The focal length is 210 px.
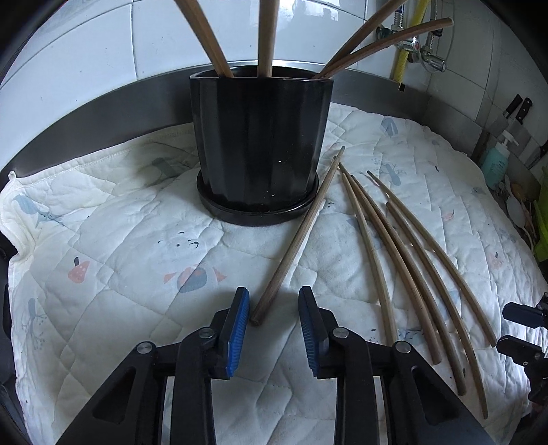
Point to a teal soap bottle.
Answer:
(496, 164)

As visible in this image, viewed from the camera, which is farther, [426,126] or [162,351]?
[426,126]

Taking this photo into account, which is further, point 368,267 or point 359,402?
point 368,267

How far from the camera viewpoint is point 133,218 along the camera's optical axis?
0.163m

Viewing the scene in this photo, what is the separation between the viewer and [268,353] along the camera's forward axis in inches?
4.19

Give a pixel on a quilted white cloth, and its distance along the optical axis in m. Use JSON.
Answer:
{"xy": [120, 259], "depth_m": 0.136}

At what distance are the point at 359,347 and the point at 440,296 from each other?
119 millimetres

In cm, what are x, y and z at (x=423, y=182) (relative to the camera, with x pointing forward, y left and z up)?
(23.3, -20.7, 7.6)

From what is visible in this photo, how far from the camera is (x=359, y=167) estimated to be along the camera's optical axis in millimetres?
235

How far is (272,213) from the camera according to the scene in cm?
16.0

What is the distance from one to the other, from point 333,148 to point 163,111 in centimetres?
21.5

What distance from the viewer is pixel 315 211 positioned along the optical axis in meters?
0.175

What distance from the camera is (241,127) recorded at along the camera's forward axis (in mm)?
111

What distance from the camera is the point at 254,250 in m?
0.152

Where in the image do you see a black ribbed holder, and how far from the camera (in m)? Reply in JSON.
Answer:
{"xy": [260, 144], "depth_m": 0.120}

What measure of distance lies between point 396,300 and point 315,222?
0.294 ft

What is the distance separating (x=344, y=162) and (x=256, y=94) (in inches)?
6.86

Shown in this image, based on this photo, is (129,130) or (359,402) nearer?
(359,402)

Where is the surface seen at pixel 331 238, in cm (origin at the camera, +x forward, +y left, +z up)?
(16.2, -4.4, -0.1)

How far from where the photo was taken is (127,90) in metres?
0.129
